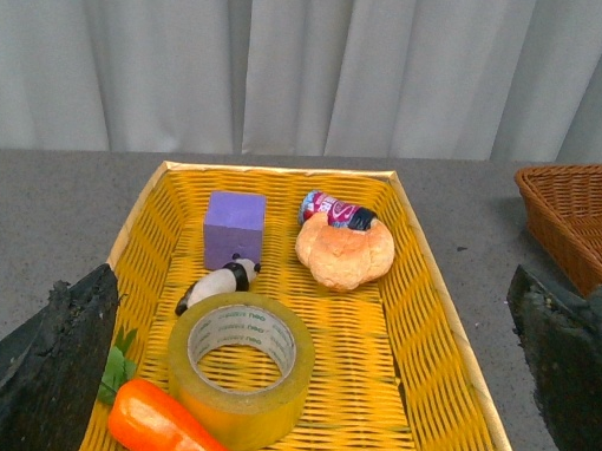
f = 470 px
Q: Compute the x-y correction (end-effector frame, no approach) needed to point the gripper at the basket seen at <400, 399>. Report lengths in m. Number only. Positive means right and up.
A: 0.10, -0.27
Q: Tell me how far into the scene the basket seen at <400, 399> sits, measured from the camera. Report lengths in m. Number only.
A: 0.38
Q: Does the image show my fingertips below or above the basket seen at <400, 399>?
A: above
